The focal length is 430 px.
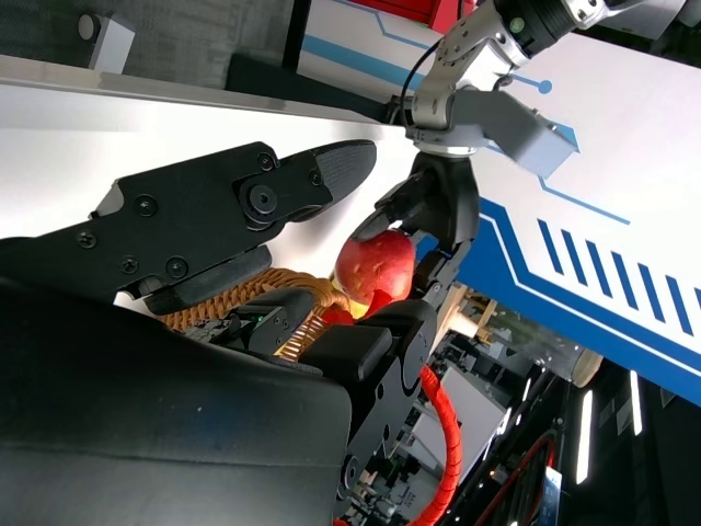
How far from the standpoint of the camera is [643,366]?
2.280 ft
